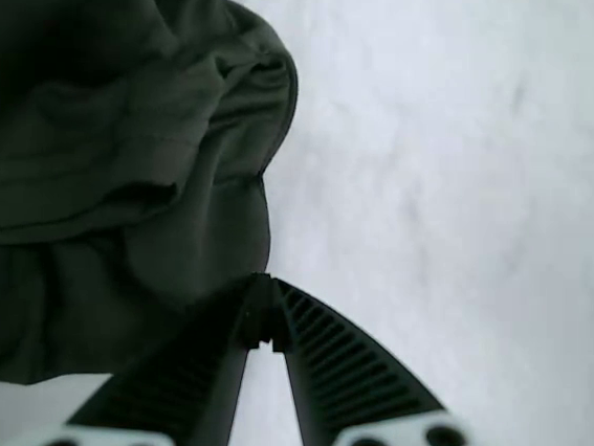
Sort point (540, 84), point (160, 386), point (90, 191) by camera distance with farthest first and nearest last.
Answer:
point (540, 84)
point (90, 191)
point (160, 386)

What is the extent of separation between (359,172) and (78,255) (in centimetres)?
8.0

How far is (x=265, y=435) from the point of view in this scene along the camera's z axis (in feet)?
0.46

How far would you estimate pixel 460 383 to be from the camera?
0.14 metres

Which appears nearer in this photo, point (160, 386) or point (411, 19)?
point (160, 386)

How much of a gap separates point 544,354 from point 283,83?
0.343 ft

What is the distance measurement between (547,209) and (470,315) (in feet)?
0.12

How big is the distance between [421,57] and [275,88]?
43mm

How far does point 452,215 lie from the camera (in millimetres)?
135

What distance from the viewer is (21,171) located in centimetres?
11.0

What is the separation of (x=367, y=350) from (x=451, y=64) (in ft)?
0.28

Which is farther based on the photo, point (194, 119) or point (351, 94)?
point (351, 94)

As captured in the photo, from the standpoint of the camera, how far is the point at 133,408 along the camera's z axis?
3.26 inches

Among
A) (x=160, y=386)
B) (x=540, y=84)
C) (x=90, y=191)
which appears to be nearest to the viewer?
(x=160, y=386)

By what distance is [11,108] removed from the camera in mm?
106

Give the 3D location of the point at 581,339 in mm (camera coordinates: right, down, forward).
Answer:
(79, 33, 133)

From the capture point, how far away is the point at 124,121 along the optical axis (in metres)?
0.11

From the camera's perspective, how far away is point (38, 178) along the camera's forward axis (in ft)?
0.36

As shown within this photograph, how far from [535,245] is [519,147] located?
28 millimetres

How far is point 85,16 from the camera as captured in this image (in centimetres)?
9.8

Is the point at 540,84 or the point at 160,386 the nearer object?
the point at 160,386

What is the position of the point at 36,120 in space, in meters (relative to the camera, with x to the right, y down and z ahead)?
(-0.060, -0.024, 0.109)

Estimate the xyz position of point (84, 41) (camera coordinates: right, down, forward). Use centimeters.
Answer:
(-4.6, -4.0, 10.3)
